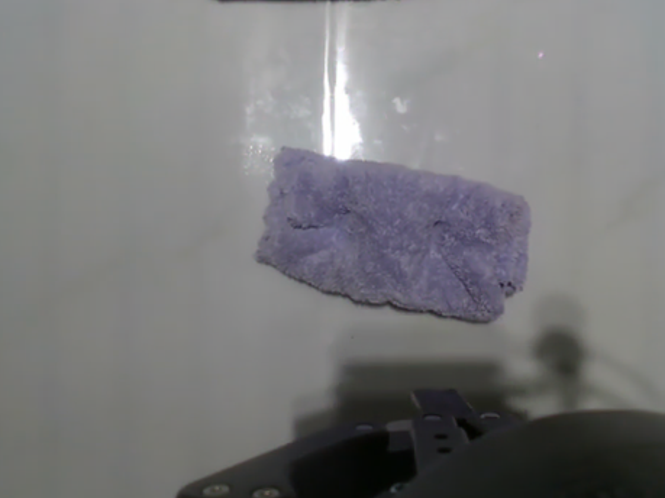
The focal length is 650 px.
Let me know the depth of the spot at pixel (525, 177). 0.398 metres.
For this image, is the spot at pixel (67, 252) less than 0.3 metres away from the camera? No.
